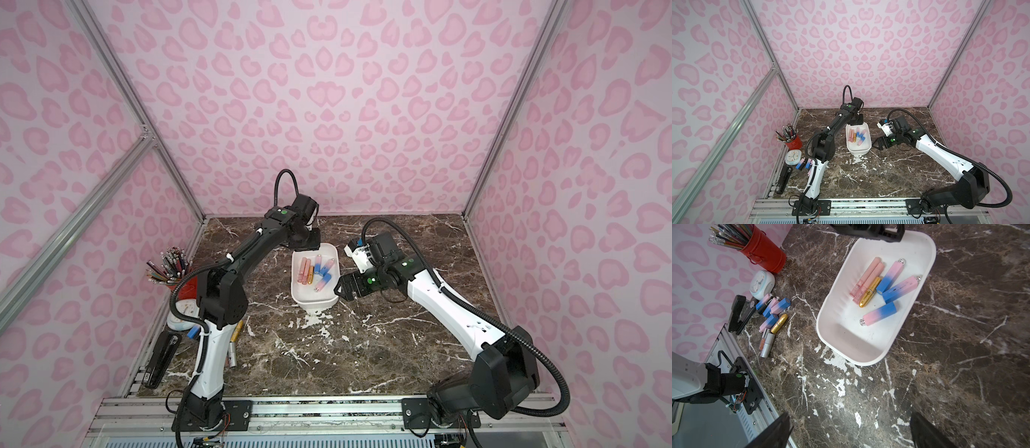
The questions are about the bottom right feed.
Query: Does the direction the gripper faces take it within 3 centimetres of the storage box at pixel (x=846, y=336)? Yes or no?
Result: No.
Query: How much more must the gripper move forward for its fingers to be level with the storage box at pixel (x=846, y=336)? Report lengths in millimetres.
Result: Something like 213 millimetres.
